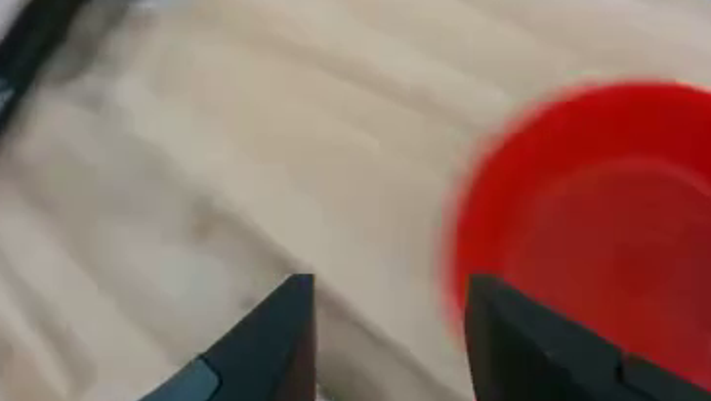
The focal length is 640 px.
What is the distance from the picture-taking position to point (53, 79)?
658mm

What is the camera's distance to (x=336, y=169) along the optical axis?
317 mm

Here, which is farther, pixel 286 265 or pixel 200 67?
pixel 286 265

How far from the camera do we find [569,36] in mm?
286

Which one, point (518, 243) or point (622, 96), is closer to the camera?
point (622, 96)

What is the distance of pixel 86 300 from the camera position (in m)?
0.557

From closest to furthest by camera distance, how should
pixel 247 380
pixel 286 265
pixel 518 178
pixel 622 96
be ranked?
pixel 247 380, pixel 622 96, pixel 518 178, pixel 286 265

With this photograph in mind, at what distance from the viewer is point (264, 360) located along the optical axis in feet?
0.240

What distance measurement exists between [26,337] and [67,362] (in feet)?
0.196

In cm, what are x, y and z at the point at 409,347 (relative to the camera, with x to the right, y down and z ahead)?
(2.3, 6.4, 27.8)

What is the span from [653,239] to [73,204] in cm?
52.1

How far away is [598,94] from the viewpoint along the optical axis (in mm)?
225

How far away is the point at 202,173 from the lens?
0.351m

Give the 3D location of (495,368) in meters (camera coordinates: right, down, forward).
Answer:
(0.020, 0.024, 0.092)

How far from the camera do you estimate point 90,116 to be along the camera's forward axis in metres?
0.619

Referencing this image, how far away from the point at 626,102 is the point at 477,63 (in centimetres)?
8.9

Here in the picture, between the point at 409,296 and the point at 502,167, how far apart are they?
0.077 m

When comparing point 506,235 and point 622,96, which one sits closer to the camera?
point 622,96

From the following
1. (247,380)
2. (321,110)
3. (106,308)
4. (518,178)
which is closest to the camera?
(247,380)

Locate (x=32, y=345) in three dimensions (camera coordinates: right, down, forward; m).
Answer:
(-0.294, 0.131, 0.569)

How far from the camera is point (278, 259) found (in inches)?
19.29

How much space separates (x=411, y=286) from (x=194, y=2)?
22.6 centimetres

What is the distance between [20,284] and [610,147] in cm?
55.5
